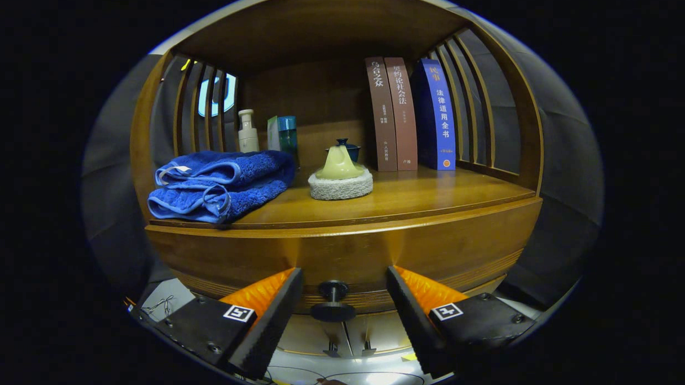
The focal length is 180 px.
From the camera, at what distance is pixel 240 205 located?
14.7 centimetres

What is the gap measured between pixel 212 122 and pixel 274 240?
375mm

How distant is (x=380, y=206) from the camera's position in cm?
15.7

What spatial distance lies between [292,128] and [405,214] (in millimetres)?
301

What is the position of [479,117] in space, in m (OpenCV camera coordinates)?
(0.256, -0.166, 0.237)

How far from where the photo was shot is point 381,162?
0.311 meters

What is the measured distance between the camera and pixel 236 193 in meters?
0.153

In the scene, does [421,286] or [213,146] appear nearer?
[421,286]

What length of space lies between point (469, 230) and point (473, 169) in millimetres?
224

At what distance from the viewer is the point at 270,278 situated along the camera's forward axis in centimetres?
10.9

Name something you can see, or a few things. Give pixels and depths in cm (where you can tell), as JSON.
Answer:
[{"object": "teal box", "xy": [286, 134], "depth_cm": 33.7}, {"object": "countertop", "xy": [429, 196], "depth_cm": 16.9}, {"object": "dark round knob", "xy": [333, 300]}, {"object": "pump bottle", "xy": [247, 132], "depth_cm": 33.0}, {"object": "small dark pot", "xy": [350, 148]}, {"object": "folded blue towel", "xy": [219, 183]}]

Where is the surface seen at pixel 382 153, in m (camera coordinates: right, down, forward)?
(0.070, -0.078, 0.306)

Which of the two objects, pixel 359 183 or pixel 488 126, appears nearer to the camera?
pixel 359 183

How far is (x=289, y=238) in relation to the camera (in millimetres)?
121

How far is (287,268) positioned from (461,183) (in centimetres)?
23.3

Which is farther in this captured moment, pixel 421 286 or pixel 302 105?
pixel 302 105

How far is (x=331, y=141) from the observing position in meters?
0.451

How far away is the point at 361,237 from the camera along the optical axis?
0.121 meters
